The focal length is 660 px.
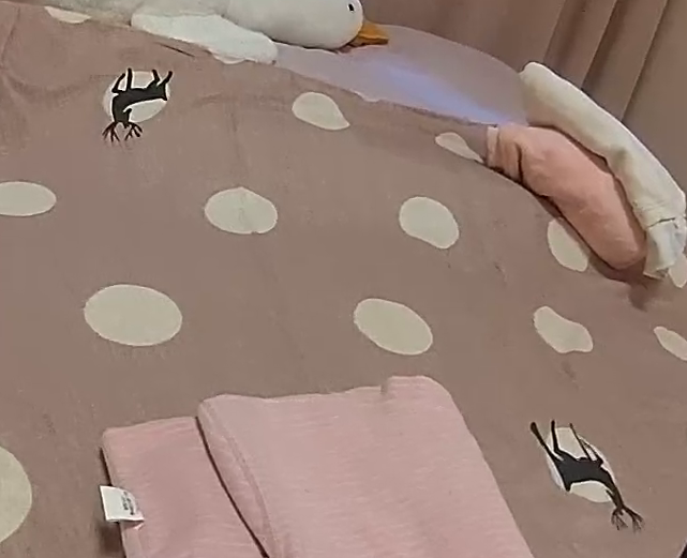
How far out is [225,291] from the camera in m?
0.50

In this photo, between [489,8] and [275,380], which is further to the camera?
[489,8]

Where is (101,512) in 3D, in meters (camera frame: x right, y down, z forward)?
(-0.114, 0.110, 0.284)

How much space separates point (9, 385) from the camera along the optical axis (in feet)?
1.11

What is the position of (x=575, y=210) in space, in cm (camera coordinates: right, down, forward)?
(27.5, -8.8, 75.0)

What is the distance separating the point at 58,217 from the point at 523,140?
0.52 m

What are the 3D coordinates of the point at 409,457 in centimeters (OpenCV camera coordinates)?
(3.8, 9.7, 35.2)

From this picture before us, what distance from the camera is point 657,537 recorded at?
408mm

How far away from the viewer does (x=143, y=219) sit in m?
0.55

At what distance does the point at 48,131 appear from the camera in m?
0.60

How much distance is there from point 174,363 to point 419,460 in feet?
0.54

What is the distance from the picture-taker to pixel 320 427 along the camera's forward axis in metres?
0.35

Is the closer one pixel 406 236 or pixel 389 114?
pixel 406 236

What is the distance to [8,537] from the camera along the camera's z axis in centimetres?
25.3

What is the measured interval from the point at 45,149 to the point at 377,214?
0.33 metres

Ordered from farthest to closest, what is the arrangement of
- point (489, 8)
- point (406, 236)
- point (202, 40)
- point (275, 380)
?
point (489, 8), point (202, 40), point (406, 236), point (275, 380)

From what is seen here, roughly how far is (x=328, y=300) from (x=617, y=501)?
27.2 centimetres

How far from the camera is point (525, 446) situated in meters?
0.44

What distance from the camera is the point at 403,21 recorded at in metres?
1.45

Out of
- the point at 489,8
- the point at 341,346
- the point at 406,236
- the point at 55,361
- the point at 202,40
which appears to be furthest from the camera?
the point at 489,8

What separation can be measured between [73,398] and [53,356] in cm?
4.4

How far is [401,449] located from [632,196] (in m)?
0.51
